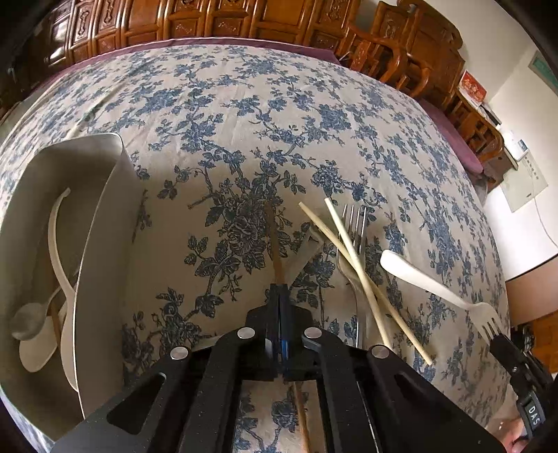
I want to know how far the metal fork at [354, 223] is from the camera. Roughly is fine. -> Around 18 centimetres
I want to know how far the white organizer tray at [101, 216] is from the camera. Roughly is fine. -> Around 9 centimetres
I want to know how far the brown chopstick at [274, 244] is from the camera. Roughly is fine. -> Around 16 centimetres
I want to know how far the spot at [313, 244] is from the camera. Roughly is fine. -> Around 16 centimetres
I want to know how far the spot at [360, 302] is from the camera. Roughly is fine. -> Around 15 centimetres
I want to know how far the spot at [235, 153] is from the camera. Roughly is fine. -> Around 18 centimetres
